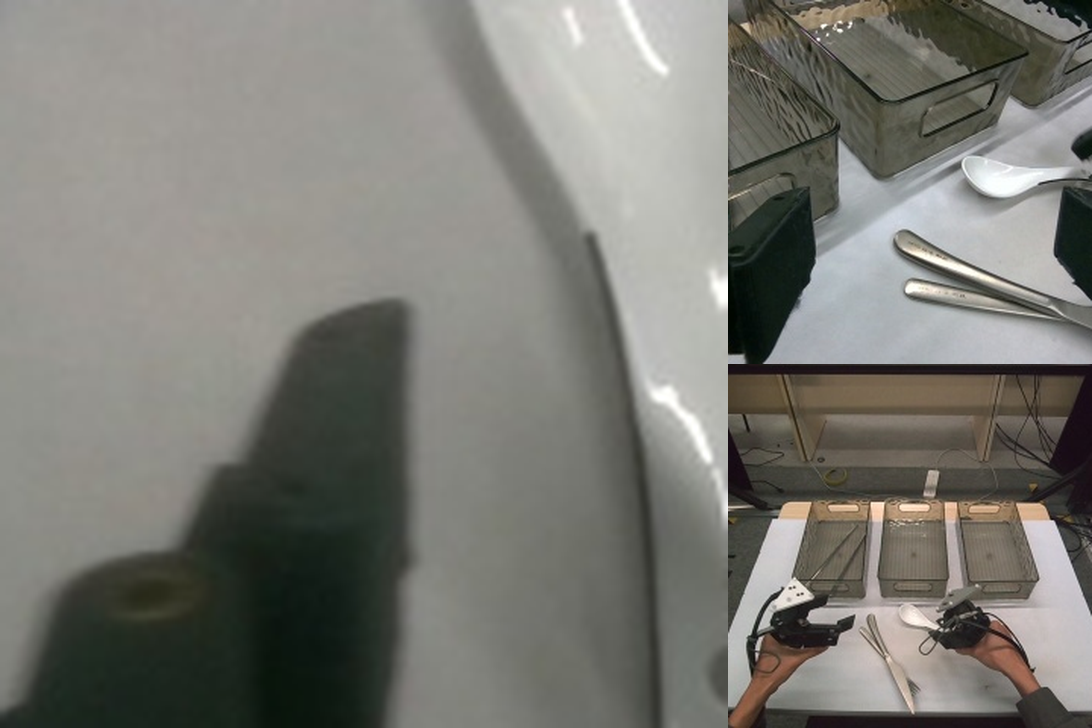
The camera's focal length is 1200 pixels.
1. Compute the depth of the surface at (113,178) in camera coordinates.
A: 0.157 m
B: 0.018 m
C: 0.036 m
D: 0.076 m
A
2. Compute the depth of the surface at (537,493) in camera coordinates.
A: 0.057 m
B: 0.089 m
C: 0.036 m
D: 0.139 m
D
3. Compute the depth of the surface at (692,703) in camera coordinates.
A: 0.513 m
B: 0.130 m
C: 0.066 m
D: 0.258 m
B
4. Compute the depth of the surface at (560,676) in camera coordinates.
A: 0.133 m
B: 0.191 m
A
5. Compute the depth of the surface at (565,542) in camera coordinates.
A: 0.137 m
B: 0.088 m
A
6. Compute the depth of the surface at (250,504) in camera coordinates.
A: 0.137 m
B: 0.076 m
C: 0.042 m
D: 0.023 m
B
